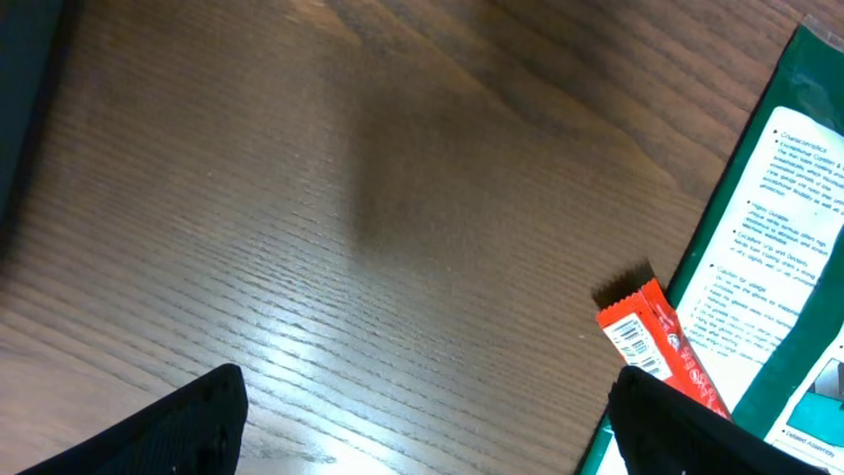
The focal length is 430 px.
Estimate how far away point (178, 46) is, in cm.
18.3
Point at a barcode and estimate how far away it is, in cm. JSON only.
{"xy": [631, 338], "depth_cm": 19.2}
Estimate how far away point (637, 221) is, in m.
0.20
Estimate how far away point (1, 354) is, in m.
0.19
